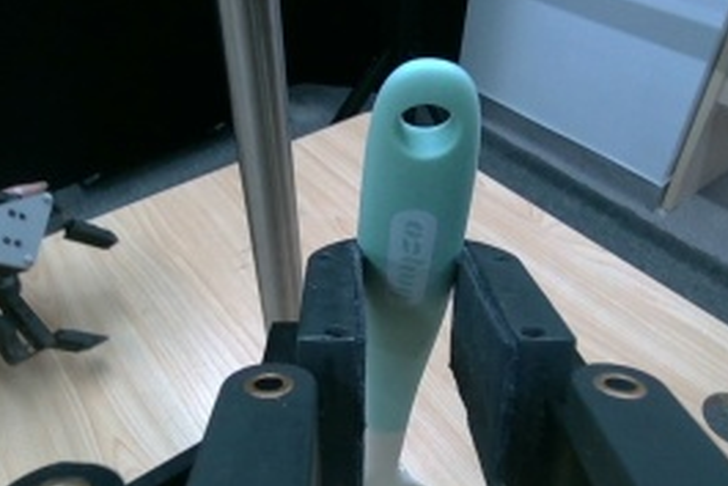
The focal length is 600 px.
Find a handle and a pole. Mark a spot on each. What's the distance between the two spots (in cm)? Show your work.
Handle: pixel (416, 199), depth ≈ 9.4 cm
Pole: pixel (256, 116), depth ≈ 18.4 cm
Offset across the image ≈ 5.2 cm
Depth offset = 18.4 − 9.4 = 9.0 cm
Distance = √(offset across the image² + depth offset²) = √(5.2² + 9.0²) = 10.4 cm
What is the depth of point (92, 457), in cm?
43.8
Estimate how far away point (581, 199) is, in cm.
167.8
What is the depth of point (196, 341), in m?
0.518
